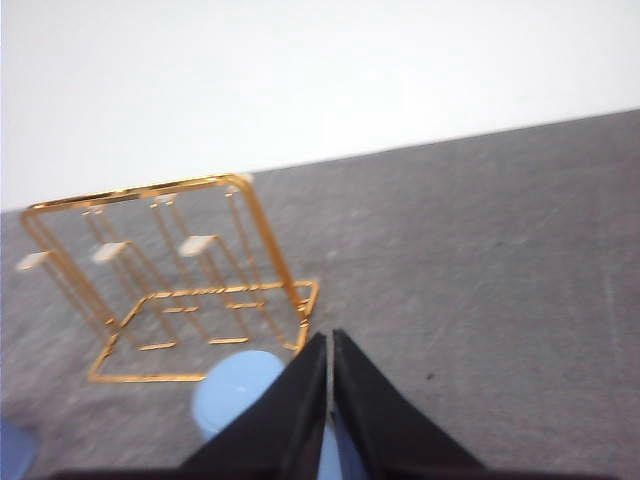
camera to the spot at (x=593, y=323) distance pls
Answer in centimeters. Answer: 36 cm
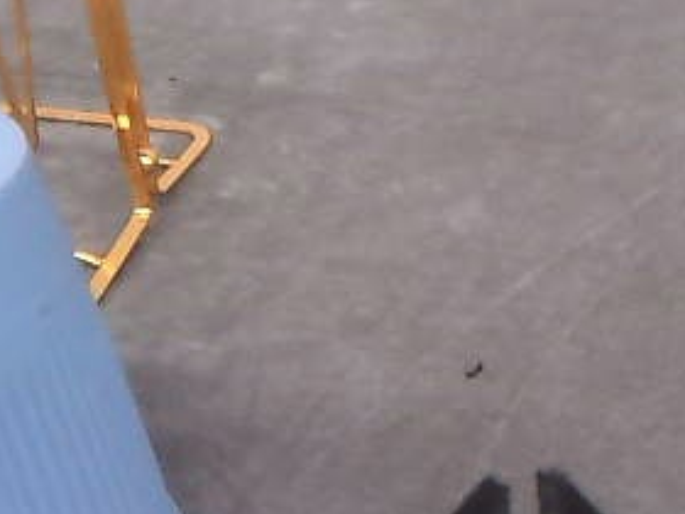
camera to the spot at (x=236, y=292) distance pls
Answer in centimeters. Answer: 35 cm
